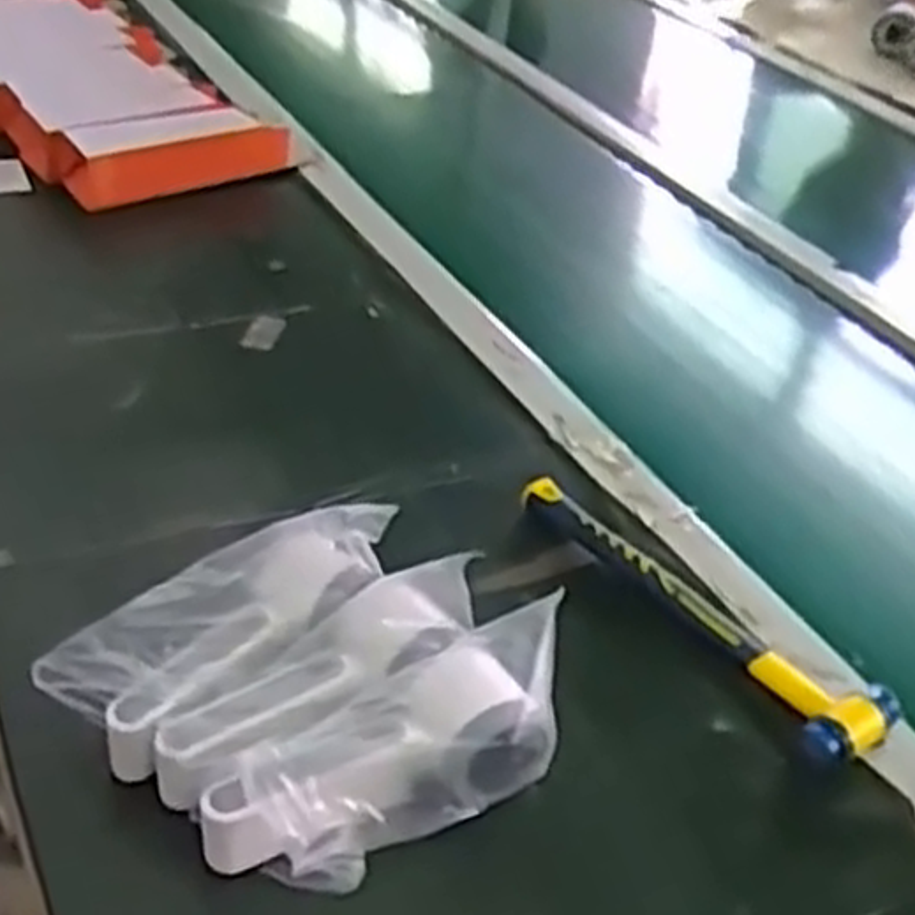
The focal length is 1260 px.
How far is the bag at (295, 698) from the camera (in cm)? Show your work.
Opposite edges: (185, 814), (559, 593)
True size parallel to the image plane ≈ 21.0 cm
Apparent size = √((559 − 185)² + (814 − 593)²) = 434 px
Depth = focal length × true size / apparent size = 1260 × 21.0 / 434 = 61.0 cm
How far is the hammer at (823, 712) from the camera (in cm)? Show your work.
Opposite edges: (520, 500), (890, 730)
True size parallel to the image plane ≈ 24.7 cm
Apparent size = √((890 − 520)² + (730 − 500)²) = 436 px
Depth = focal length × true size / apparent size = 1260 × 24.7 / 436 = 71.4 cm
